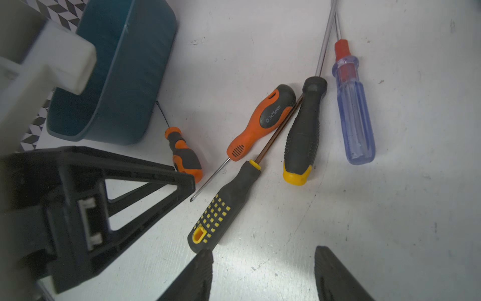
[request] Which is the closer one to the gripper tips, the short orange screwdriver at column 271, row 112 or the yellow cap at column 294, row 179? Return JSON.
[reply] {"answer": "yellow cap"}
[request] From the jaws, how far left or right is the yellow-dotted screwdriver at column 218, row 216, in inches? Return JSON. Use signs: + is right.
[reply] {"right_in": -1.4}
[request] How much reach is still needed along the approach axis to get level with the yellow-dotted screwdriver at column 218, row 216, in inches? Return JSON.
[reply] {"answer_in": 1.9}
